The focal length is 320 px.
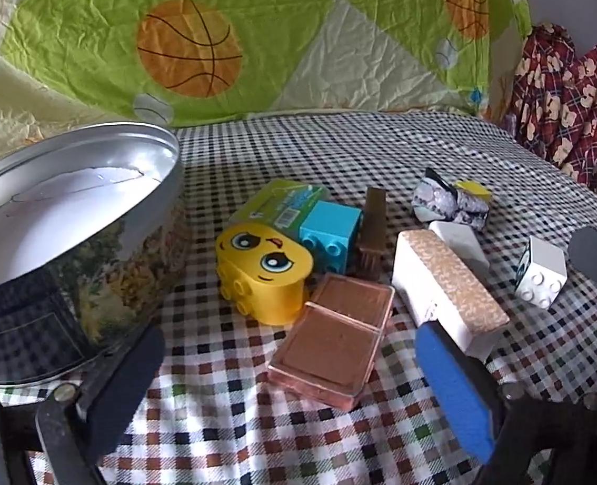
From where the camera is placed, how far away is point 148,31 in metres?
0.347

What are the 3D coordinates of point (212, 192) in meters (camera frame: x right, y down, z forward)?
(-0.082, -0.048, 0.300)

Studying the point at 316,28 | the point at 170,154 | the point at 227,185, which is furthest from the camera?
the point at 316,28

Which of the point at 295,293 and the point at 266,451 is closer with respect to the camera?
the point at 266,451

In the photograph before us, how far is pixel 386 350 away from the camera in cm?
15.9

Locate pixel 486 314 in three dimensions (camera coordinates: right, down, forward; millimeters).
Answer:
(87, 33, 127)

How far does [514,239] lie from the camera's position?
0.248m

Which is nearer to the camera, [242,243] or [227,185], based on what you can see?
[242,243]

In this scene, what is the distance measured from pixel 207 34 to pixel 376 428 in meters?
0.492

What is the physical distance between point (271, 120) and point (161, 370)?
1.473 ft

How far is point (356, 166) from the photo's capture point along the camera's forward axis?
1.162 ft

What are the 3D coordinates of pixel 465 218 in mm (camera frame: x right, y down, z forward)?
(133, -18, 233)

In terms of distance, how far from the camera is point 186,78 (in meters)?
0.414

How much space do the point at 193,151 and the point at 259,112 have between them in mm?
161

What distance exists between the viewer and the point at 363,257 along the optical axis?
19.6 centimetres

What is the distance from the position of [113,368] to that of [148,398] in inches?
2.94

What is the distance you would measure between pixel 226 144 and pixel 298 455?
1.259 ft

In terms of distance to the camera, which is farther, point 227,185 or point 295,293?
point 227,185

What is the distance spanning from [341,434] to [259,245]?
0.362 feet

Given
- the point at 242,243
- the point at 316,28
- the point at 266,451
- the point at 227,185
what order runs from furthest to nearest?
1. the point at 316,28
2. the point at 227,185
3. the point at 242,243
4. the point at 266,451

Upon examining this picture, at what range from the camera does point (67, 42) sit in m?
0.302

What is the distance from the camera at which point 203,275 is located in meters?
0.205

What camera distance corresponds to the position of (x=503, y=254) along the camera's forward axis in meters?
0.230
